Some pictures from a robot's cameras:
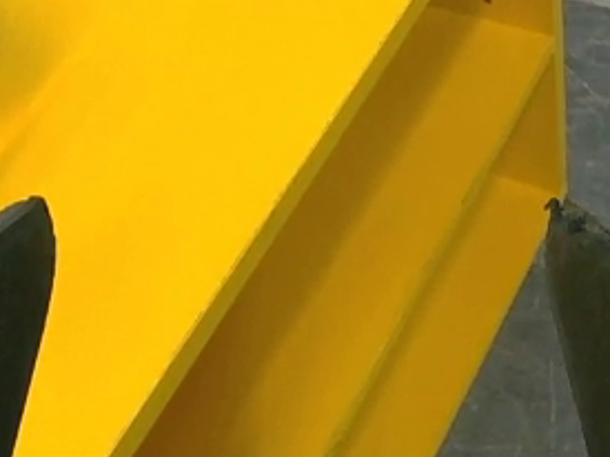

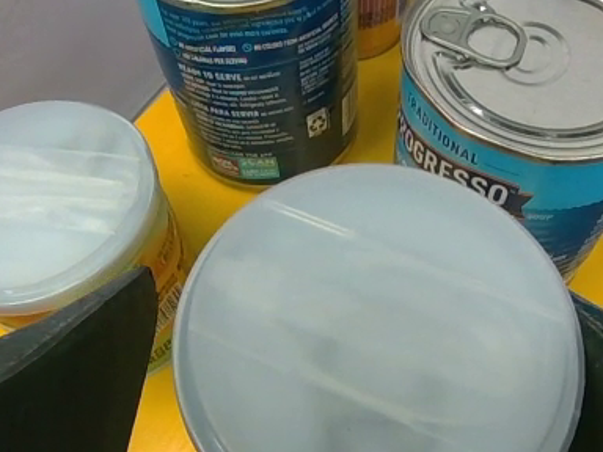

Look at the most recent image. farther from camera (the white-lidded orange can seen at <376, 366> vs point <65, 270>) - Point <65, 270>
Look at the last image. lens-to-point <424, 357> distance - 0.097 metres
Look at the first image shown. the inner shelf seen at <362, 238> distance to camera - 0.452 metres
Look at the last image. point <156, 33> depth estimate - 0.220 metres
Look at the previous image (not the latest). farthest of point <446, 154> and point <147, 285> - Point <446, 154>
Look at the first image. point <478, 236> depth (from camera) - 0.636 metres
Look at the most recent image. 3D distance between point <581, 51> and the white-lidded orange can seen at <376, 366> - 0.130 metres
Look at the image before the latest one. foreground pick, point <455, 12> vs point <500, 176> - Point <455, 12>
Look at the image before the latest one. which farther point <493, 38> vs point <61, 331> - Point <493, 38>
